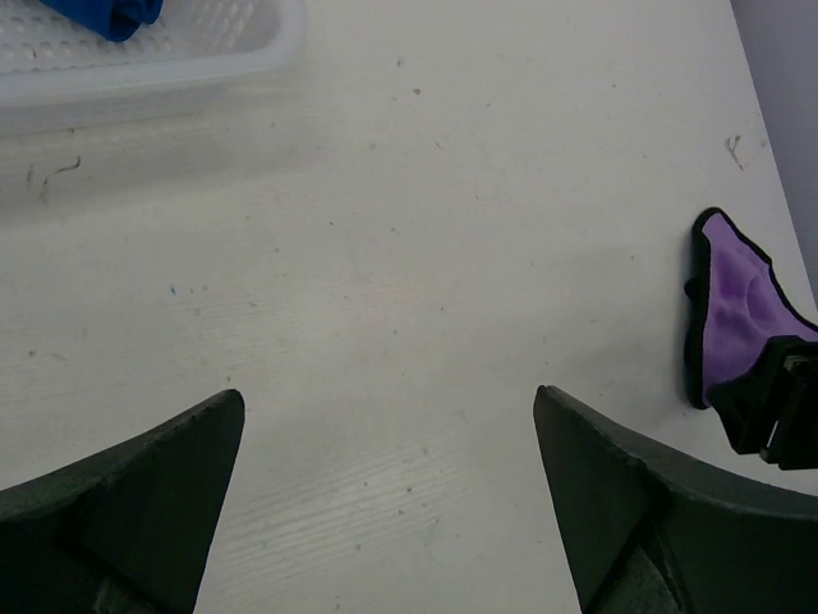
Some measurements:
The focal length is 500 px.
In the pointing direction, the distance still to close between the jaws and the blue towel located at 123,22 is 24 cm.
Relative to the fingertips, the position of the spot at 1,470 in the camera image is lower.
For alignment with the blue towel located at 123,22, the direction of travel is left.
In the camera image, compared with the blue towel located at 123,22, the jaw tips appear lower.
